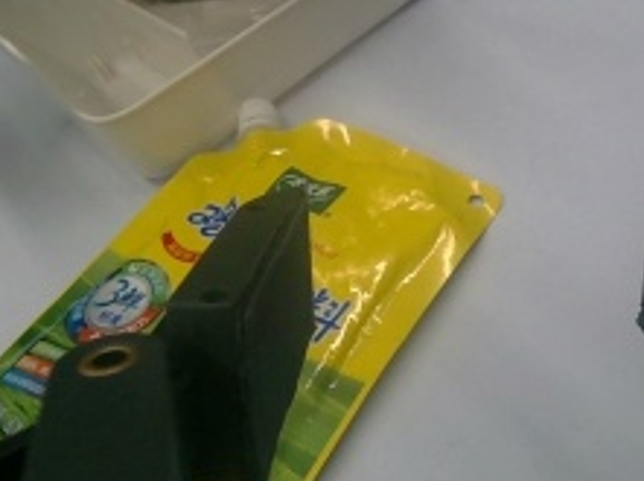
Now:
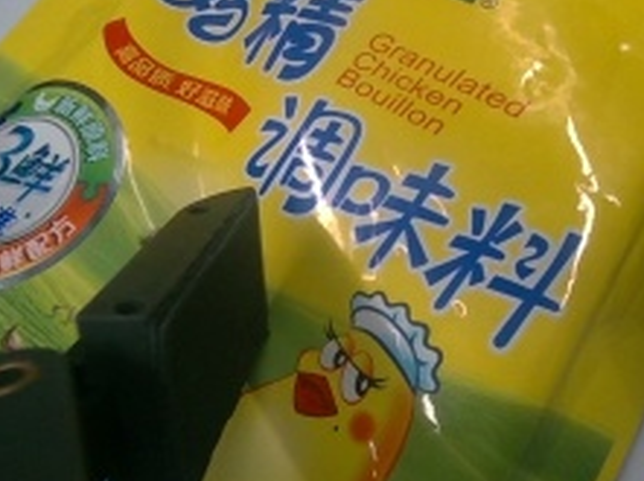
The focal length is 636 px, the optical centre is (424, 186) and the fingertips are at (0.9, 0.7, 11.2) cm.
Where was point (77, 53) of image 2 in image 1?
[148, 247]
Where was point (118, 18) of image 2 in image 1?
[167, 231]
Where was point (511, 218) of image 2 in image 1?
[324, 294]
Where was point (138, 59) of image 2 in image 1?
[177, 249]
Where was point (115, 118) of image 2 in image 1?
[166, 275]
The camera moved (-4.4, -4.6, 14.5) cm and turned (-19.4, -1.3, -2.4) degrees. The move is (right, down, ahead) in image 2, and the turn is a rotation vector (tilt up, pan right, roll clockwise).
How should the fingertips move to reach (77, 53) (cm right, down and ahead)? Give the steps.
Same point in image 1: (148, 247)
Lens distortion: small
Corrected for the turn = (148, 247) rotated by (19.4, 1.3, 2.4) degrees = (160, 17)
Shift in x = 160 - 77 = 83 px
Pixels from centre = 160 - 424 = -264 px
Depth = (focal length * move right - pixels from centre * move ahead) / shift = (636 * (-4.4) - (-264) * 14.5) / 83 = (-2798.4 - (-3828)) / 83 = 1029.6 / 83 = 12.4 cm
Right of the camera = (x - centre x) * depth / focal length = (77 - 424) * 12.4 / 636 = -6.8 cm
Down from the camera = (y - centre y) * depth / focal length = (53 - 186) * 12.4 / 636 = -2.6 cm
Offset = (right, down, depth) - fingertips = (-6.8, -2.6, 12.4) - (0.9, 0.7, 11.2) = (-7.7, -3.3, 1.2) cm
Between the fingers? no
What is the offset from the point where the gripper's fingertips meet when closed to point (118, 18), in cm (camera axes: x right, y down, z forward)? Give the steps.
Same point in image 1: (167, 231)
Lens distortion: small
Corrected for the turn = (167, 231) rotated by (19.4, 1.3, 2.4) degrees = (177, 1)
Shift in x = 177 - 118 = 59 px
Pixels from centre = 177 - 424 = -247 px
Depth = (focal length * move right - pixels from centre * move ahead) / shift = (636 * (-4.4) - (-247) * 14.5) / 59 = (-2798.4 - (-3581.5)) / 59 = 783.1 / 59 = 13.3 cm
Right of the camera = (x - centre x) * depth / focal length = (118 - 424) * 13.3 / 636 = -6.4 cm
Down from the camera = (y - centre y) * depth / focal length = (18 - 186) * 13.3 / 636 = -3.5 cm
Offset = (right, down, depth) - fingertips = (-6.4, -3.5, 13.3) - (0.9, 0.7, 11.2) = (-7.3, -4.2, 2.1) cm
Between the fingers? no
